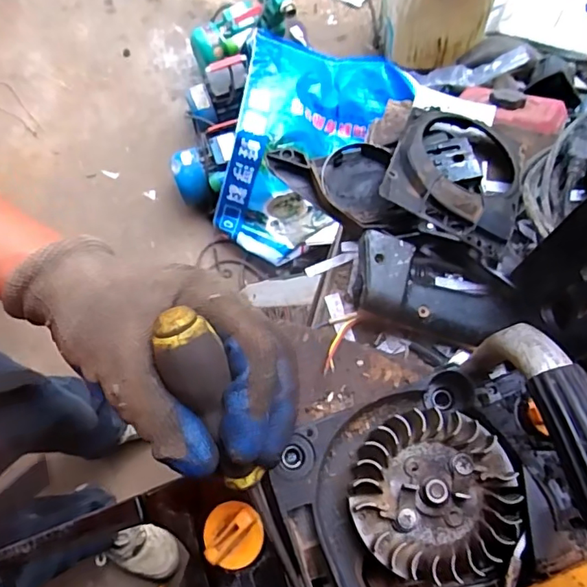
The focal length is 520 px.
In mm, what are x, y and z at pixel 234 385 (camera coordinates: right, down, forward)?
(-25, 40, 226)

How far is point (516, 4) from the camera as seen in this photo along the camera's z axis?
1335mm

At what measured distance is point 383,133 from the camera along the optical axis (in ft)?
1.728

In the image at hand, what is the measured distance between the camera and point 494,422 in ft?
1.035

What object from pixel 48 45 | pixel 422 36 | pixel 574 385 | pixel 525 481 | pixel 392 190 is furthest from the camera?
pixel 48 45

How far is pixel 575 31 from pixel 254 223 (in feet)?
3.063

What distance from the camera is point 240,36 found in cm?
136.2

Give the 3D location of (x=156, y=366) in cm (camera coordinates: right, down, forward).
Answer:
(-6.0, 3.2, 22.7)

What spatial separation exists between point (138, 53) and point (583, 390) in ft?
5.404

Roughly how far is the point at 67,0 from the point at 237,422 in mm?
1757

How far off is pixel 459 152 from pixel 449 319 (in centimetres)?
16.4

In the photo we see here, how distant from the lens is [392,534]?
0.974ft

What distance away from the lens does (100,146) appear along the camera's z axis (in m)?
1.473

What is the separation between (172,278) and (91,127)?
1.407m

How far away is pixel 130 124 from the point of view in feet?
4.801

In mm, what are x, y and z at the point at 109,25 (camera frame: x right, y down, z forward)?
(-558, -814, 1579)

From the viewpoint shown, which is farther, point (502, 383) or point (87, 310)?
point (502, 383)

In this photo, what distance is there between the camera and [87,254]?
0.262 meters

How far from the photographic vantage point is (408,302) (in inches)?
17.01

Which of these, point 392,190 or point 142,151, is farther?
point 142,151

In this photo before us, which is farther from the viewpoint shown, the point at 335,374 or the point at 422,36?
the point at 422,36

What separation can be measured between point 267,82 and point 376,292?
903 mm

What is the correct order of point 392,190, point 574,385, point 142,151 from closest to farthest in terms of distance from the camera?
1. point 574,385
2. point 392,190
3. point 142,151
